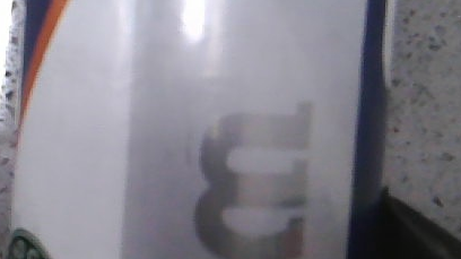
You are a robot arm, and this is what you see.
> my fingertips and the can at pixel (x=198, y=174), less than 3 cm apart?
No
